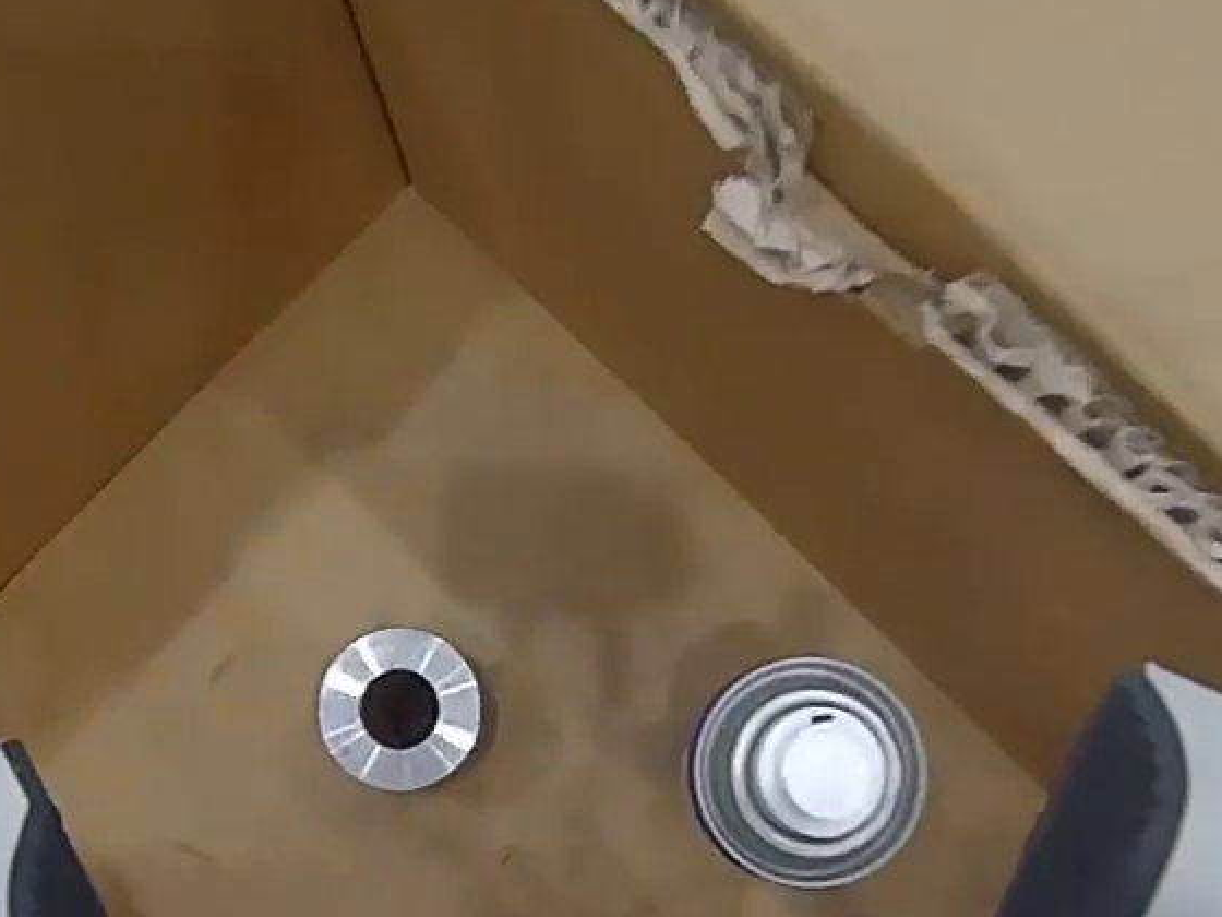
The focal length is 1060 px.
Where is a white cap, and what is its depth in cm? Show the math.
Pixel: (823, 760)
Edge pixels: (751, 771), (891, 771)
Span in pixels = 891 − 751 = 140 px
True span ≈ 3.6 cm
Depth = focal length × true span / span in pixels = 1060 × 3.6 / 140 = 27.3 cm
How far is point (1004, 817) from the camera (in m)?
0.28
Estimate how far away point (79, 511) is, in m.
0.30
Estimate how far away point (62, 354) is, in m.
0.25
